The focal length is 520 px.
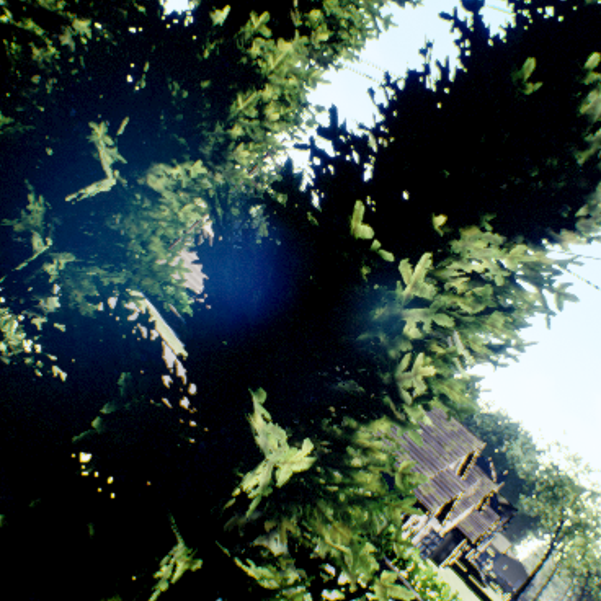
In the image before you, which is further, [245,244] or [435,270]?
[245,244]

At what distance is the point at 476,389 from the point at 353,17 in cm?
763

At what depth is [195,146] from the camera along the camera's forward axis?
955 centimetres

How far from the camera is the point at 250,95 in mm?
8668

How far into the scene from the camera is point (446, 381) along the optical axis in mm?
5143

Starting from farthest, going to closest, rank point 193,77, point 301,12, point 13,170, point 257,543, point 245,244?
point 301,12 → point 193,77 → point 13,170 → point 245,244 → point 257,543

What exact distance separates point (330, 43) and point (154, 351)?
7.01 m

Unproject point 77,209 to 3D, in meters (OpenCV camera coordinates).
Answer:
(-3.77, -1.55, 9.04)

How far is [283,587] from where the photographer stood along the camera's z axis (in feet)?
14.5

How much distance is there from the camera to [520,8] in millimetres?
6783

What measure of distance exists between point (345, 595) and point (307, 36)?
860 centimetres

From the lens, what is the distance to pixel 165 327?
1104 inches

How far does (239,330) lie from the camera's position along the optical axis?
211 inches

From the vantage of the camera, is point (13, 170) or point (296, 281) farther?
point (13, 170)

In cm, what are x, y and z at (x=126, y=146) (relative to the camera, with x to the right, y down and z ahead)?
(-294, -263, 900)

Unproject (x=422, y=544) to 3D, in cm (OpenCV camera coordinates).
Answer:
(820, 1636, 3490)

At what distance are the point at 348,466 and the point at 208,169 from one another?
6484mm

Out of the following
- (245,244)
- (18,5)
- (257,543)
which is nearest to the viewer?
(257,543)

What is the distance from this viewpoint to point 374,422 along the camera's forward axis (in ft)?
17.3

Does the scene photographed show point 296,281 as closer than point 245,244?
Yes

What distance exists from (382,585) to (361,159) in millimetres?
4700

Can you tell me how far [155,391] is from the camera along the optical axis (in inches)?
191

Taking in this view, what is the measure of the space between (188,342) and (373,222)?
2432 millimetres
